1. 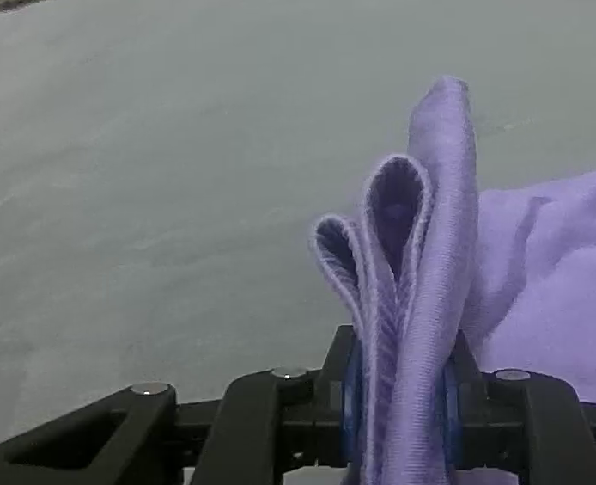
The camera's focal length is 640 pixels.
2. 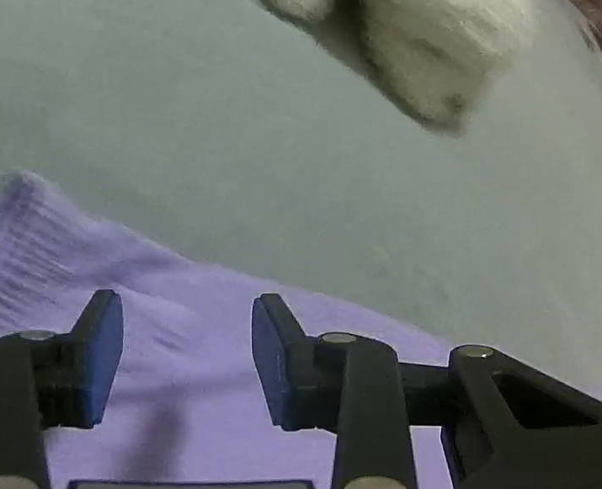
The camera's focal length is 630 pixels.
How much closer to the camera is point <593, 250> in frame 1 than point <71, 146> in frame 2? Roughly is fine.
2 inches
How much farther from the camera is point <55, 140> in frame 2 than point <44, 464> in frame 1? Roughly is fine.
6 inches
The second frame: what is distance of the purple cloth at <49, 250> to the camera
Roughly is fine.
7 inches
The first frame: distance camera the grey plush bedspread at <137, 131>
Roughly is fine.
14 inches
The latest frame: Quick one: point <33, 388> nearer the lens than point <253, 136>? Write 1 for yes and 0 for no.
1
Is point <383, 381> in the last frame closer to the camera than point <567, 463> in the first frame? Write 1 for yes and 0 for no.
0
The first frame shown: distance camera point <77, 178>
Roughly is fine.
13 inches
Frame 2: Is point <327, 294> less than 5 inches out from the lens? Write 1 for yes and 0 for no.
0
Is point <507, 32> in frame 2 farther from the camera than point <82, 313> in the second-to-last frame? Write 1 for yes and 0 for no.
1
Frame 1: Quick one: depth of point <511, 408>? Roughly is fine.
4 inches
